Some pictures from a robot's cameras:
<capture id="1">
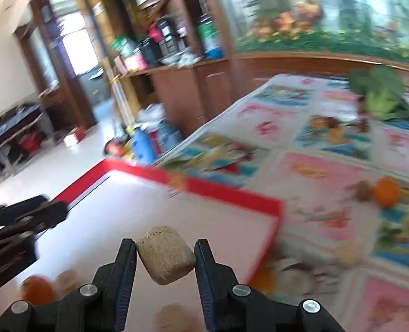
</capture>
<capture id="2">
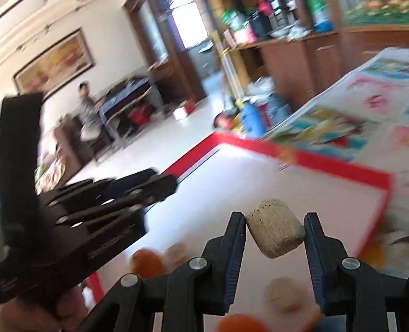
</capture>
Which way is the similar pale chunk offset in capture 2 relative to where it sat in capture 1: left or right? right
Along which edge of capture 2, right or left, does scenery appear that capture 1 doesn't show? left
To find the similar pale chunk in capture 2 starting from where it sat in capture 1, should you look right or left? right
